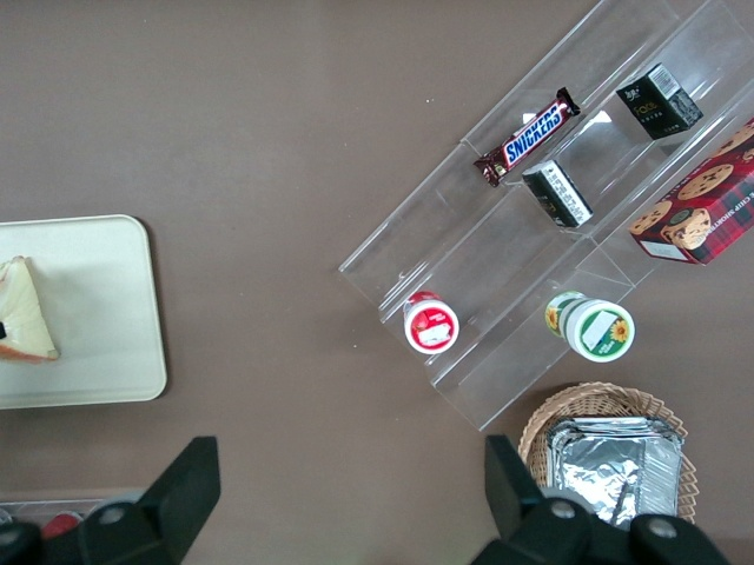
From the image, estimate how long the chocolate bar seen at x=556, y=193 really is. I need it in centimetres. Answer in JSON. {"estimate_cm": 6.9}
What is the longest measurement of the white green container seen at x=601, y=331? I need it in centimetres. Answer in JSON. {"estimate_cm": 8.7}
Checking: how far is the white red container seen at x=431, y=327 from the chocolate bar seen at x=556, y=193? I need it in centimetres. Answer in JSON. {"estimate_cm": 16.8}
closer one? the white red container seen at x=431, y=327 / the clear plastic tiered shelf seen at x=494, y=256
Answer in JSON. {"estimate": "white red container"}
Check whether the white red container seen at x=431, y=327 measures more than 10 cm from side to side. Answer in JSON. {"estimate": false}
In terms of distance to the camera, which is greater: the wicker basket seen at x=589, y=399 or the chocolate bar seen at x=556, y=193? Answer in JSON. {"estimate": "wicker basket"}
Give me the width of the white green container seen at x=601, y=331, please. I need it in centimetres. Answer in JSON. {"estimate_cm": 4.7}
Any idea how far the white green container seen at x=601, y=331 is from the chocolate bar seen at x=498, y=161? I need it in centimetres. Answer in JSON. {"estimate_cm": 21.5}
